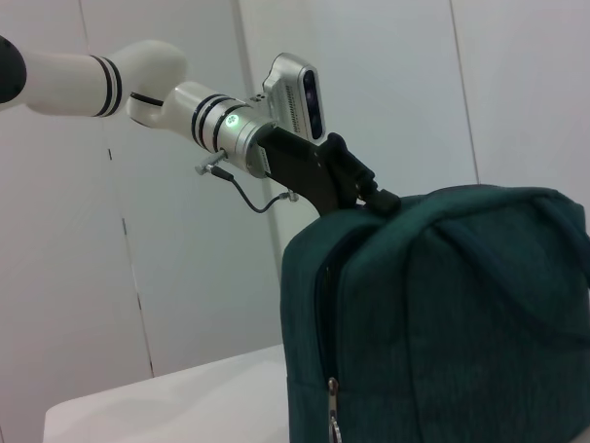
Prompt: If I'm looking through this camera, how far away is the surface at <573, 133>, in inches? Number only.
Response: 24.2

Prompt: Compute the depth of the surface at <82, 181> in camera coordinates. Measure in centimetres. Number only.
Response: 138.6

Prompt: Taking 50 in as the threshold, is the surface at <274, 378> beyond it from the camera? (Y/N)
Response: N

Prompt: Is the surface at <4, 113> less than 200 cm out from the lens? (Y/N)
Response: Y

